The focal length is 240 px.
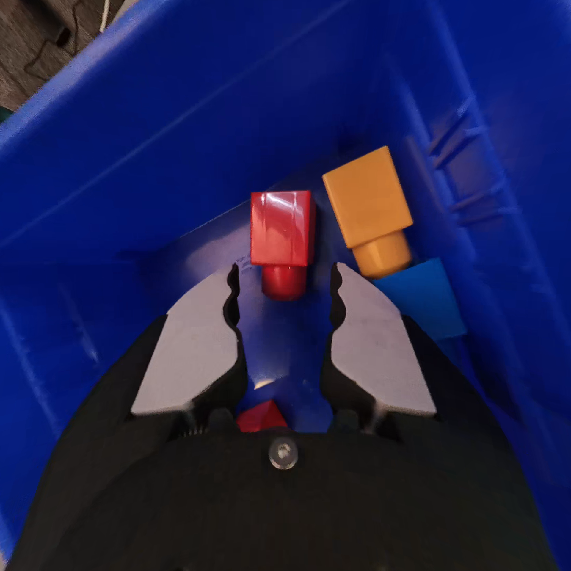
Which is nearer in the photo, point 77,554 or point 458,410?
point 77,554

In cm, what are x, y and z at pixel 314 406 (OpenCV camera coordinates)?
(2.0, 8.4, 16.5)

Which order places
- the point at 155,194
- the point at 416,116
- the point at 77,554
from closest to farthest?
the point at 77,554
the point at 416,116
the point at 155,194

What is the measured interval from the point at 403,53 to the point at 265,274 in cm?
10.4

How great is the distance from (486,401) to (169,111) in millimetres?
187

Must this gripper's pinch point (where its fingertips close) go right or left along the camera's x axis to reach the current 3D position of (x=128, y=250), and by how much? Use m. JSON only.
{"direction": "left", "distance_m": 0.104}

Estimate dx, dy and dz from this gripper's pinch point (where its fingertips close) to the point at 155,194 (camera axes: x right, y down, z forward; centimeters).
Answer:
(-6.2, -3.3, -2.8)

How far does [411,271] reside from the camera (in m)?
0.111

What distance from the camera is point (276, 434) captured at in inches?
2.04

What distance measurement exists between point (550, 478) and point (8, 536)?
0.702ft

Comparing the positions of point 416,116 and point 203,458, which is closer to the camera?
point 203,458

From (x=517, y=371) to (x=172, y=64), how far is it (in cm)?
15.3

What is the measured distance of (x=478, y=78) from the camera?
0.196 ft

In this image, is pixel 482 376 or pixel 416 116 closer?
pixel 416 116

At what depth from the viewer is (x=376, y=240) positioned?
11.5cm

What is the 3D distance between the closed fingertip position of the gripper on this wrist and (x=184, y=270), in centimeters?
8.0

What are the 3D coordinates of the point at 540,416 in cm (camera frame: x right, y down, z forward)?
(9.3, 4.8, 8.8)

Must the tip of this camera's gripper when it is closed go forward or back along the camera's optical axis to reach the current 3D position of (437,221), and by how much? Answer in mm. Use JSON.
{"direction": "back", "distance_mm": 42}

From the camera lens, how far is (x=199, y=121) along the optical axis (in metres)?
0.087

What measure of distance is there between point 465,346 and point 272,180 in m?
0.140

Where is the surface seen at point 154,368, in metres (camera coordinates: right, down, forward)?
(-0.038, 0.024, 0.070)

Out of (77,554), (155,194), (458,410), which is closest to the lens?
(77,554)

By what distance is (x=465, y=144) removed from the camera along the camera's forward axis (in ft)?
0.234

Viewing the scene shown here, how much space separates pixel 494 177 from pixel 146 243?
17.6cm

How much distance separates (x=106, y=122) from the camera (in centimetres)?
7.4

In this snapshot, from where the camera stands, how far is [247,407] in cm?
17.6

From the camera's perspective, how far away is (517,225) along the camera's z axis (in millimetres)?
66
